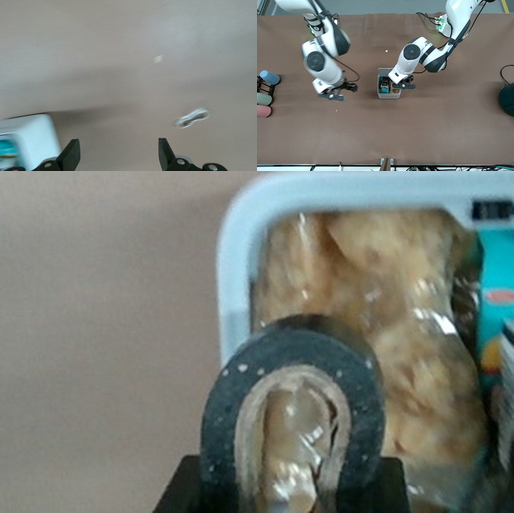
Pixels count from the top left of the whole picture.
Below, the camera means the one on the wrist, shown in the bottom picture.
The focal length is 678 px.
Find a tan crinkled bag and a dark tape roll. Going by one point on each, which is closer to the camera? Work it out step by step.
Tan crinkled bag: at (370, 281), depth ≈ 19.6 cm
Dark tape roll: at (291, 347), depth ≈ 14.3 cm
Comparison: 14.3 < 19.6
Answer: dark tape roll
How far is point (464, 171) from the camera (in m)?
0.177
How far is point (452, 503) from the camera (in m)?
0.201
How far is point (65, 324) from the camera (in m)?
0.297
